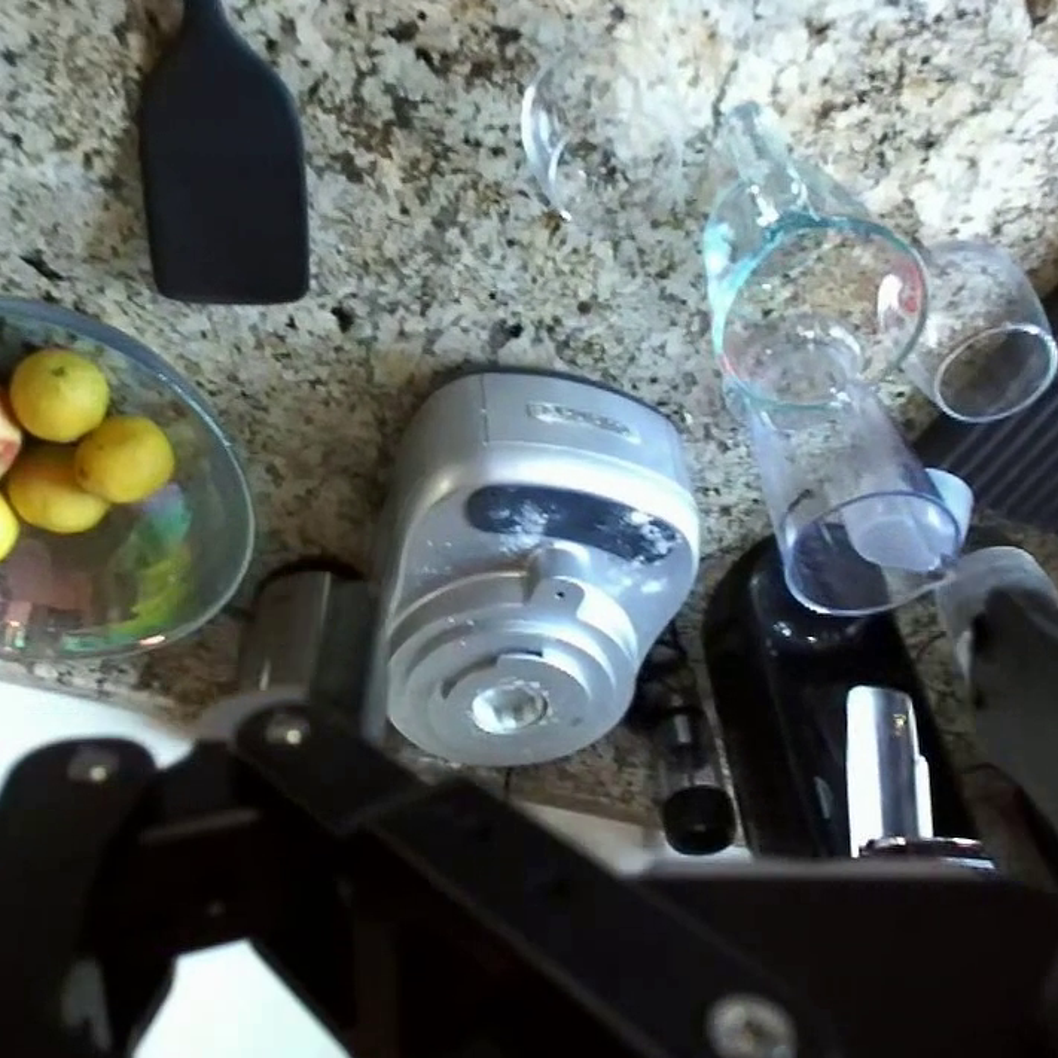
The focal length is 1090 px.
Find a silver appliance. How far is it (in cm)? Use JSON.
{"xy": [537, 523], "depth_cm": 66.9}
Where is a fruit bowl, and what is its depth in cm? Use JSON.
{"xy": [2, 627], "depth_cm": 72.8}
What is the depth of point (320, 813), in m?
0.101
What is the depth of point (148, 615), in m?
0.736
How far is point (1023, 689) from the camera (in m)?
0.146
